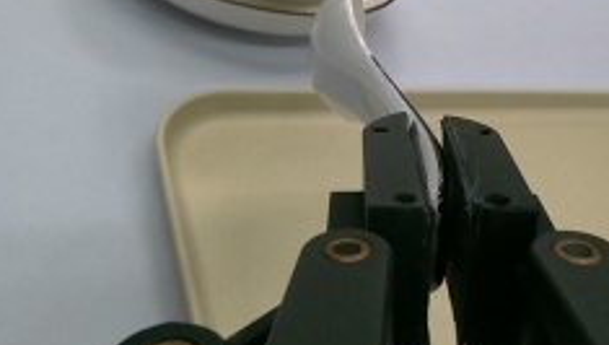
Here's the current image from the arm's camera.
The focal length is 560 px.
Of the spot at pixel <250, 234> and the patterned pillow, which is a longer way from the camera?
The camera can't see the patterned pillow from here.
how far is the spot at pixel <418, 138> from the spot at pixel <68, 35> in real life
21.3 cm.
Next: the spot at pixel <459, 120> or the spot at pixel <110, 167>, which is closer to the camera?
The spot at pixel <459, 120>.
